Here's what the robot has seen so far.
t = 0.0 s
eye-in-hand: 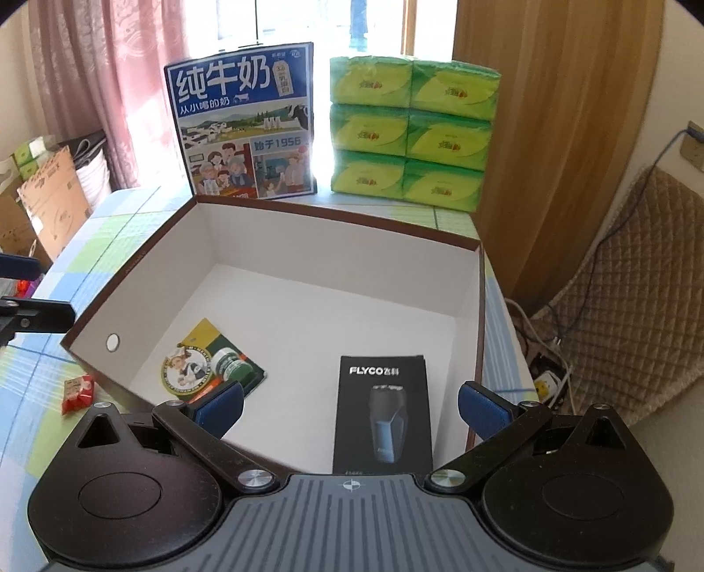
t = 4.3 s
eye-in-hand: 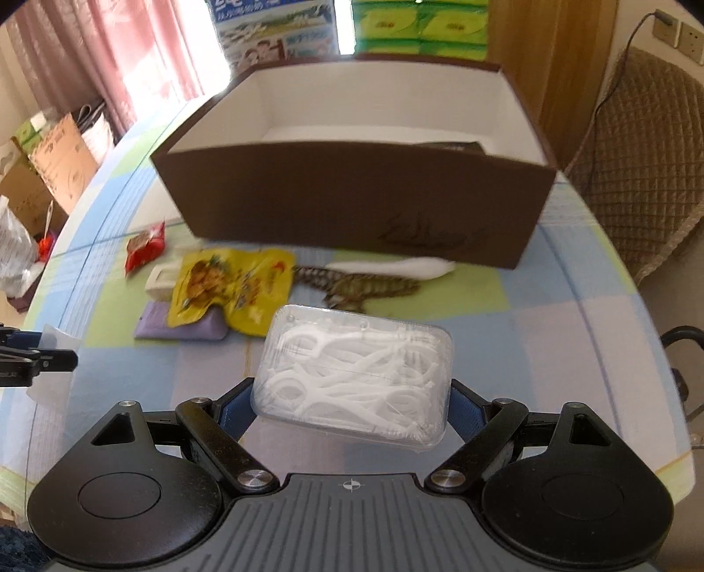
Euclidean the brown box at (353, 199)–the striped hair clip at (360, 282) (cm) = 7.0
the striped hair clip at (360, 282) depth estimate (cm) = 27.8
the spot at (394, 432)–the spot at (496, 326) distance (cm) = 17.7
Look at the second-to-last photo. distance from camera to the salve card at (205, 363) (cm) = 33.8
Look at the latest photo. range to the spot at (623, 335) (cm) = 22.9
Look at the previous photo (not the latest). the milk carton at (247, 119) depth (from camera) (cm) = 43.6
